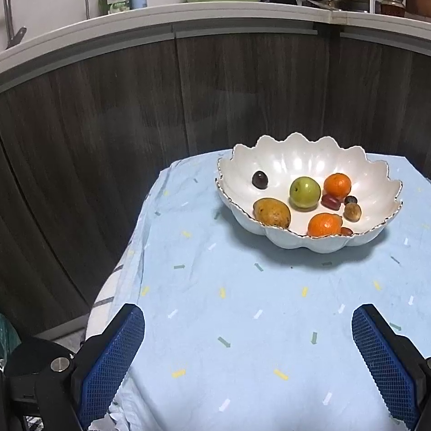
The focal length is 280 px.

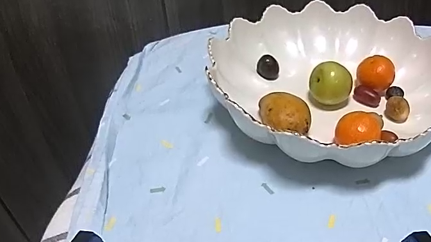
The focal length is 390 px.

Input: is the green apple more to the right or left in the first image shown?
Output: right
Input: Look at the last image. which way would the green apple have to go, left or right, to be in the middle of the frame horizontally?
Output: left
